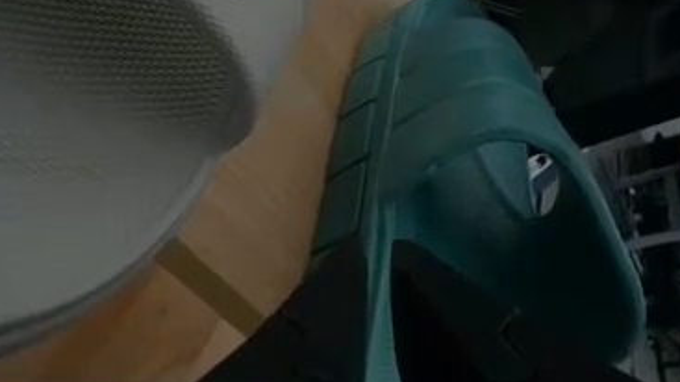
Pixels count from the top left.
Estimate the real-world distance between the surface at (x=275, y=256) and the surface at (x=419, y=112). Answer in inches. 2.2
Estimate the real-world distance between the surface at (x=341, y=303) and the surface at (x=517, y=319). Answer in inches. 0.9
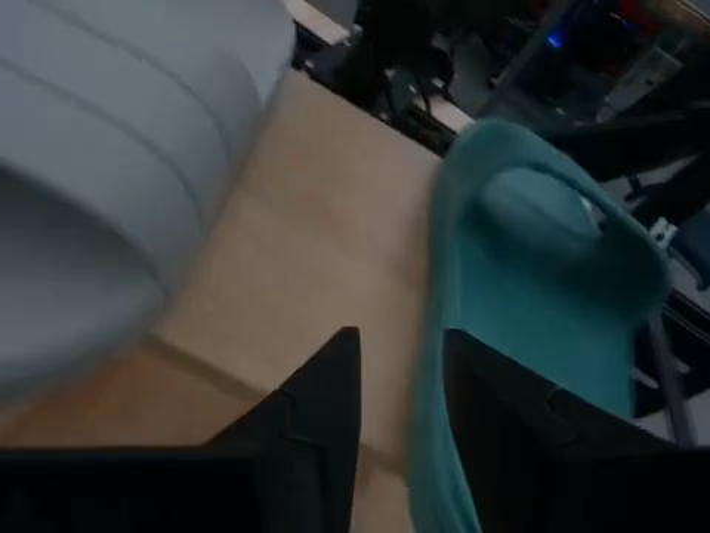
Estimate the real-world distance between the surface at (x=403, y=202) and the surface at (x=110, y=202). Answer in inches. 6.6
Estimate the real-world distance between the surface at (x=37, y=145) and the surface at (x=596, y=396). Answer in inches. 8.0
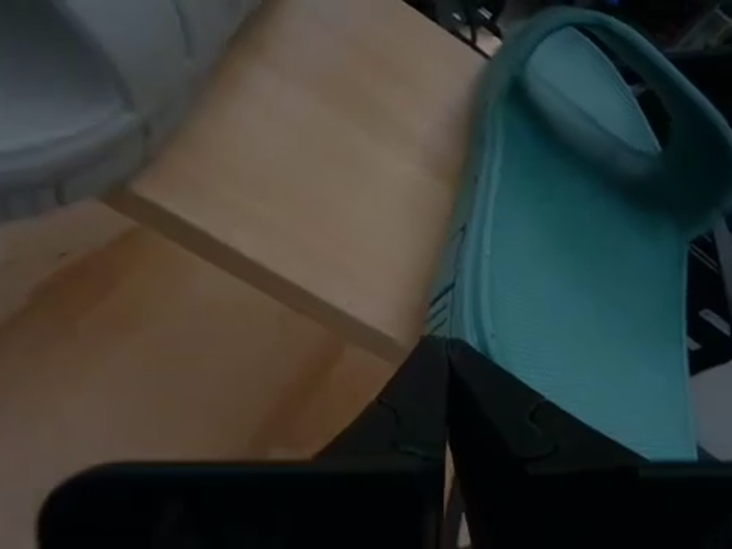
Estimate the real-world distance between the surface at (x=449, y=162) and the surface at (x=250, y=421). Answer in inches. 6.5
Estimate the real-world distance between the surface at (x=357, y=163) and the surface at (x=243, y=409). Answer in inches. 6.0
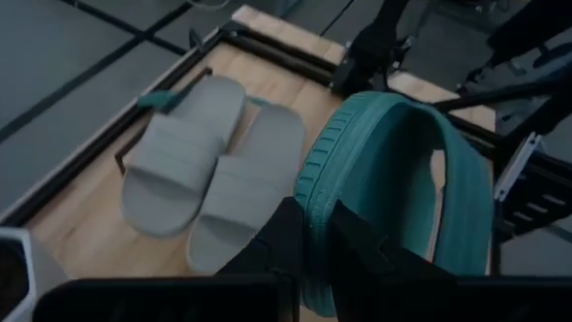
Estimate the real-world distance between the surface at (x=491, y=68) and the surface at (x=228, y=92). Answer in inches. 97.8
Estimate the real-world distance between the surface at (x=452, y=50) and the surface at (x=160, y=126). Answer in inches. 111.5
